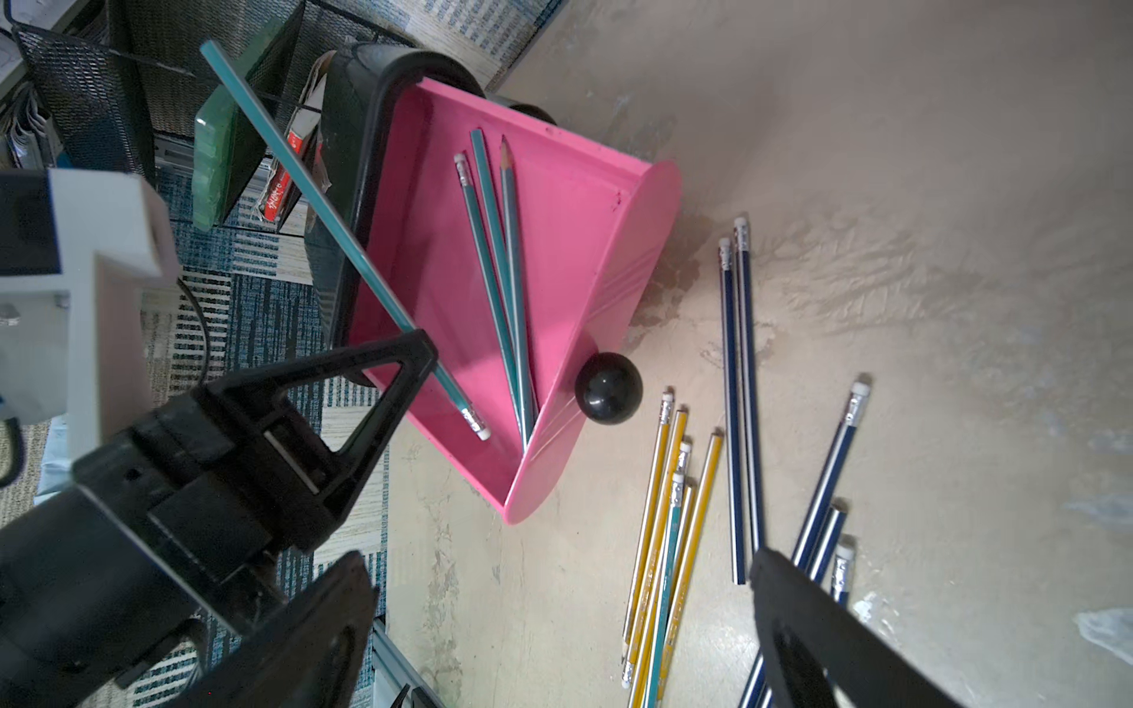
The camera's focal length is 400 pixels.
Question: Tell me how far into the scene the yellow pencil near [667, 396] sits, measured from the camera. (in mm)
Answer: Approx. 272 mm

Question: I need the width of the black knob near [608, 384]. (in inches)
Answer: Approx. 1.2 in

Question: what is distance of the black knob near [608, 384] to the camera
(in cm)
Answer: Approx. 17.4 cm

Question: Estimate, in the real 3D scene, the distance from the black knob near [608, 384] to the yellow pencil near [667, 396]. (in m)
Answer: Approx. 0.113 m

